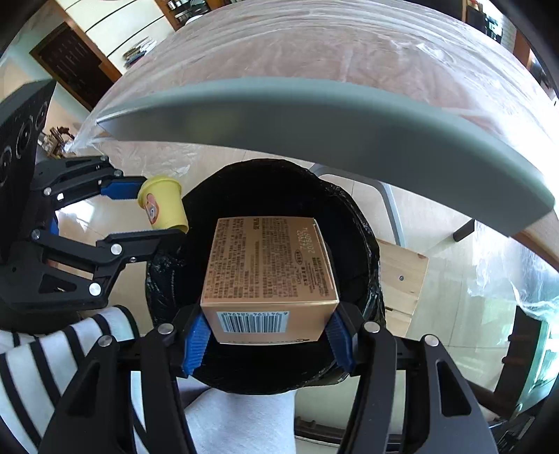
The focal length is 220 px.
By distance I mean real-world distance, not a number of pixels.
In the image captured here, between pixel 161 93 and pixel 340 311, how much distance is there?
0.148 metres

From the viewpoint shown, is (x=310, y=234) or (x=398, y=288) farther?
(x=398, y=288)

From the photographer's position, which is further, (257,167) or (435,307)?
(435,307)

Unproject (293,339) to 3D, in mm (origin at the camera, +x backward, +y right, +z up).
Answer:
(-105, 13, -55)

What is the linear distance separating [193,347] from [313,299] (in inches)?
2.04

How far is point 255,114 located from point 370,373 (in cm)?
10.4

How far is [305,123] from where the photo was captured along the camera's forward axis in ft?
0.250

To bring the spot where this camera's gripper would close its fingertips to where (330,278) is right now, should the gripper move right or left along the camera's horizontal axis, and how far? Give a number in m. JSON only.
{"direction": "right", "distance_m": 0.026}

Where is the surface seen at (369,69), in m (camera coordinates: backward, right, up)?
(-0.076, 0.051, 0.085)

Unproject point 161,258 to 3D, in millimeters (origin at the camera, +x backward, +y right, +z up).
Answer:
(-205, -112, -23)

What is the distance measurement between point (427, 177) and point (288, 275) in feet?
0.245

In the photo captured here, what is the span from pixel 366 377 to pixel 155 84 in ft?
0.756

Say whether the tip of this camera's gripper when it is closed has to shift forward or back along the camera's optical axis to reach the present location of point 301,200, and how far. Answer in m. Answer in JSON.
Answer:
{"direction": "forward", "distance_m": 0.064}

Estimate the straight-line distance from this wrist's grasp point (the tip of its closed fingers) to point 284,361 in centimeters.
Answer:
6.7

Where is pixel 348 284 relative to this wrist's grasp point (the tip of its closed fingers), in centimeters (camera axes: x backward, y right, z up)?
(-3.5, 6.3, -0.2)

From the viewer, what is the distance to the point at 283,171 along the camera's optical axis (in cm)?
19.0

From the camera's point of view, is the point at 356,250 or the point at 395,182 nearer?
the point at 395,182

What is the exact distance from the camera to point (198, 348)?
2.96 inches

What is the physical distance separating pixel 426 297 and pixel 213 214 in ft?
2.769

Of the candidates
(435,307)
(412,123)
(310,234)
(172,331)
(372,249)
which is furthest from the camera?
(435,307)

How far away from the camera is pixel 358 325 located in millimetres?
76

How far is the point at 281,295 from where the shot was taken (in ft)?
0.285

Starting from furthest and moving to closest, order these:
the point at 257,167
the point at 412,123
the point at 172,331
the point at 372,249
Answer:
the point at 257,167
the point at 372,249
the point at 172,331
the point at 412,123

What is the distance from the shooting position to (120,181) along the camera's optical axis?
135 millimetres

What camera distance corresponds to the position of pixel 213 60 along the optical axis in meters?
0.117

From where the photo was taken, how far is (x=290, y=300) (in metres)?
0.085

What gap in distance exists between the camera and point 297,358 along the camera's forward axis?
14.8cm
